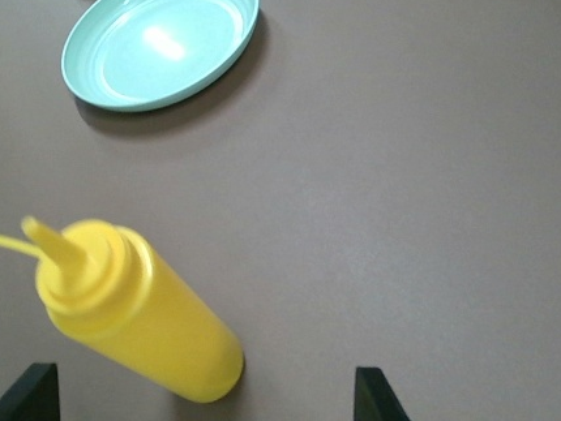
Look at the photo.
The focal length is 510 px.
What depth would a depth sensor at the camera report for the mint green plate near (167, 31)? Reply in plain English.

The camera depth at the mint green plate near (167, 31) is 19 inches.

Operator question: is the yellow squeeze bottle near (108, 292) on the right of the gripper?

nope

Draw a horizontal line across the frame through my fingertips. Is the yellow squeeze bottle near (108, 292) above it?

Yep.

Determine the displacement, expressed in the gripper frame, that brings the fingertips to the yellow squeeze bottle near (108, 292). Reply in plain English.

In the gripper's own frame, the offset from the fingertips to the yellow squeeze bottle near (108, 292) is 1 inch left, 1 inch up and 1 inch forward.

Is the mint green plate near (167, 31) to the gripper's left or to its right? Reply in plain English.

To bring the tool in line with the mint green plate near (167, 31), nudge it left.

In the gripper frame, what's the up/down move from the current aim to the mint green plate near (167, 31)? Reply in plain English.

In the gripper's own frame, the mint green plate near (167, 31)'s up/down displacement from the approach line is 7 inches up.

